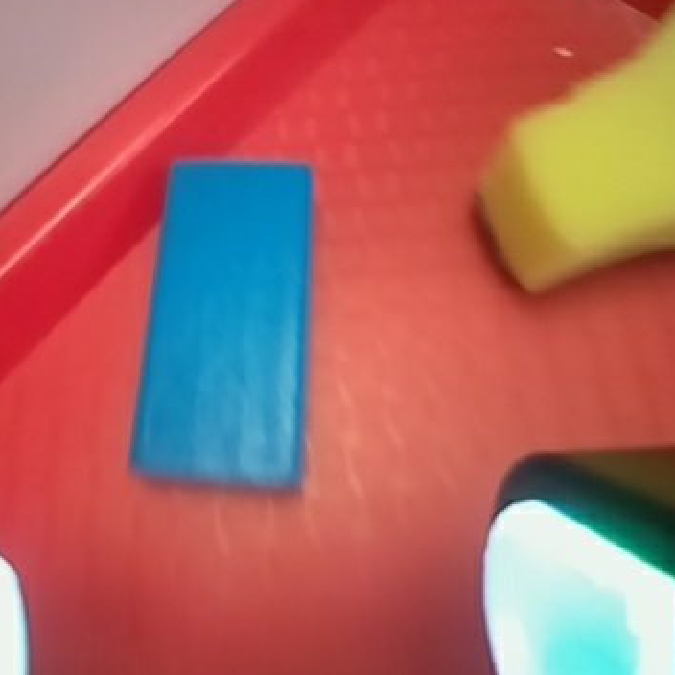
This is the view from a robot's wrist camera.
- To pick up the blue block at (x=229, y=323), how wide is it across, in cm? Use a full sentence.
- A grasp on the blue block at (x=229, y=323) requires a jaw opening of about 3.1 cm.
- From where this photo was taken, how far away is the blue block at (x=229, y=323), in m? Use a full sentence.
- The camera is separated from the blue block at (x=229, y=323) by 0.125 m.
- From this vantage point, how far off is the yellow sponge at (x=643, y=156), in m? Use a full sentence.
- The camera sees the yellow sponge at (x=643, y=156) at a depth of 0.112 m.
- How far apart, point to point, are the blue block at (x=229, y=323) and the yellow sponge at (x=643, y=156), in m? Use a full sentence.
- From the blue block at (x=229, y=323) to the yellow sponge at (x=643, y=156) it is 0.083 m.
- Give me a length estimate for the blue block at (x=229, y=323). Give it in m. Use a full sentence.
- The physical length of the blue block at (x=229, y=323) comes to roughly 0.066 m.
